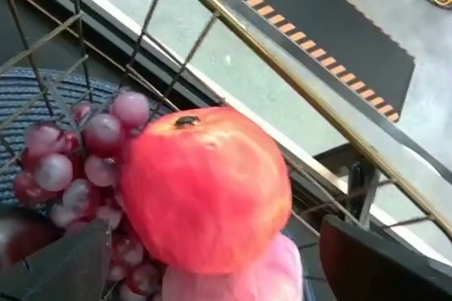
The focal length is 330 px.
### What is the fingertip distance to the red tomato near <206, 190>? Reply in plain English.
Distance from the claw tips to the red tomato near <206, 190> is estimated at 1.8 cm.

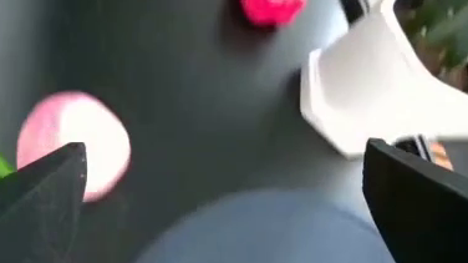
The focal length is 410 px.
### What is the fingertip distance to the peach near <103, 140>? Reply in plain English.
Distance from the claw tips to the peach near <103, 140> is estimated at 17.8 cm.

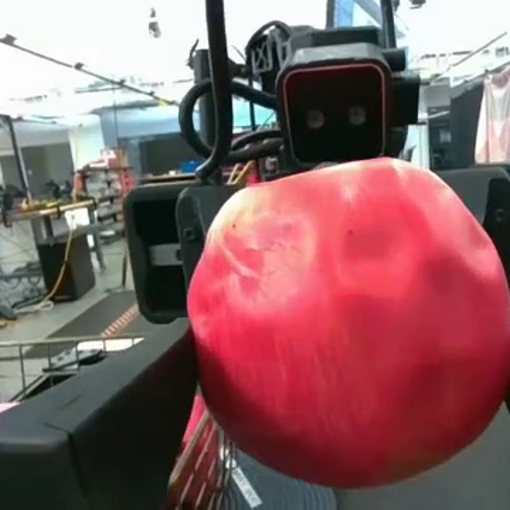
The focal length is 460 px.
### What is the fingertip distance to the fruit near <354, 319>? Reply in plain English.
Distance from the claw tips to the fruit near <354, 319> is estimated at 2.8 cm.

